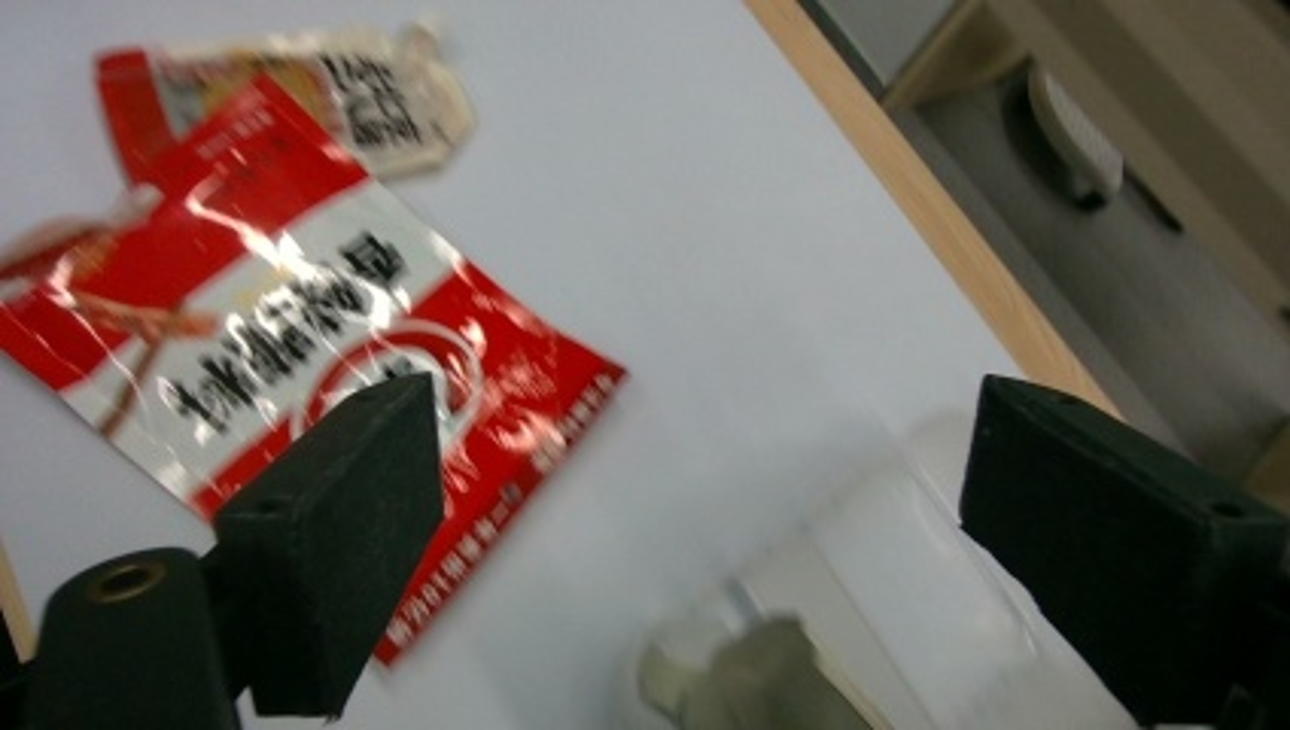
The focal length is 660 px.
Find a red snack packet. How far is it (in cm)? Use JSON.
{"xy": [202, 311], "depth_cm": 26.2}
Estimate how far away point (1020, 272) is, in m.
1.489
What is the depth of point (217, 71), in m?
0.307
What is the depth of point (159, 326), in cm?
25.6
